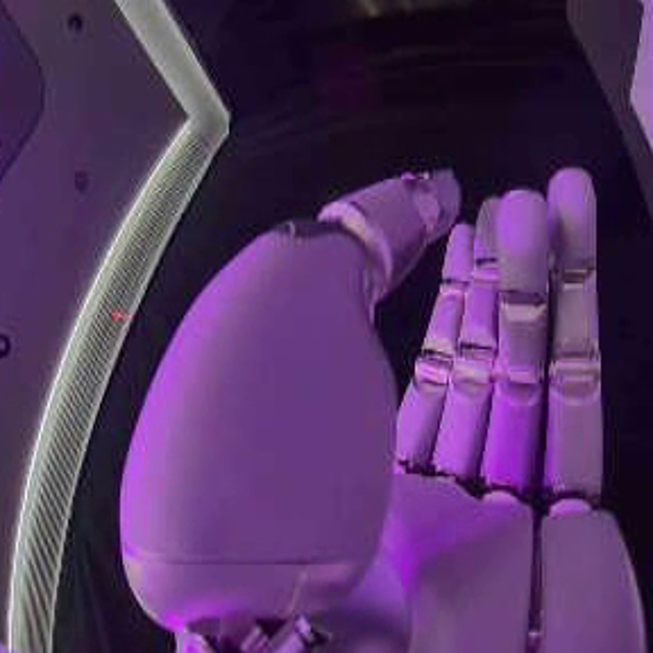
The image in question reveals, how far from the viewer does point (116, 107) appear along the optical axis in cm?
123.8

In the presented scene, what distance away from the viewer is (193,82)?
4.809 feet

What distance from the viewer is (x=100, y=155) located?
4.048 ft

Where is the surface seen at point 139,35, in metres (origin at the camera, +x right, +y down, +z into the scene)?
(-1.072, -1.212, 1.217)

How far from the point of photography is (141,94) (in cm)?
131.0

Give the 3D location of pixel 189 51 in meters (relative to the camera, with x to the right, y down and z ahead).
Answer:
(-0.843, -1.239, 1.420)

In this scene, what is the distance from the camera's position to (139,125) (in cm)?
133.6

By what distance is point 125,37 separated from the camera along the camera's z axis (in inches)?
46.19

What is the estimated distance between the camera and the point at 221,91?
1.592 m

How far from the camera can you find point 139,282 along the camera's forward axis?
1384 millimetres

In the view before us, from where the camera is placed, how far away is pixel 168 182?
142.3cm

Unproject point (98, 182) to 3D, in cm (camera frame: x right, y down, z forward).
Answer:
(-115.1, -53.2, 124.8)
